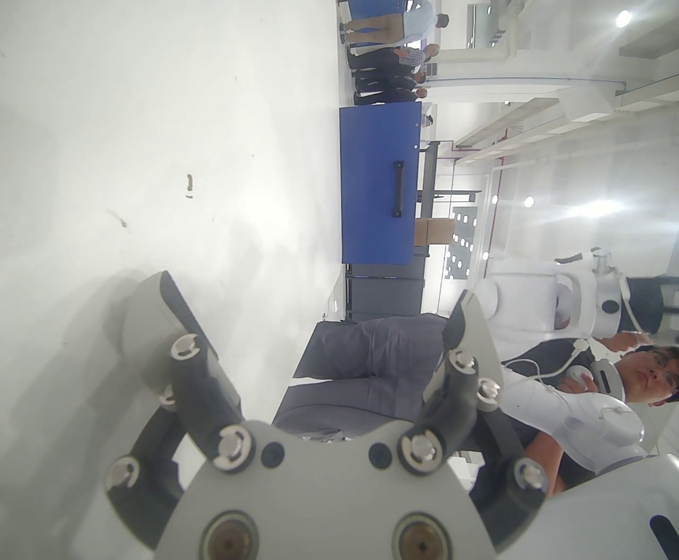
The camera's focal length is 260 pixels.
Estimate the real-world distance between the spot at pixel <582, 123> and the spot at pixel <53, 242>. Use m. 7.38 m
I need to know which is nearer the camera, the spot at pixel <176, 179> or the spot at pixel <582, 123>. the spot at pixel <176, 179>
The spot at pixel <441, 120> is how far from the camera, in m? 5.97 m
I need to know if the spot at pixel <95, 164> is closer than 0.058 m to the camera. no
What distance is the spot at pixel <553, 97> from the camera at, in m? 4.35 m
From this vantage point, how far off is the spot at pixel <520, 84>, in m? 4.30 m
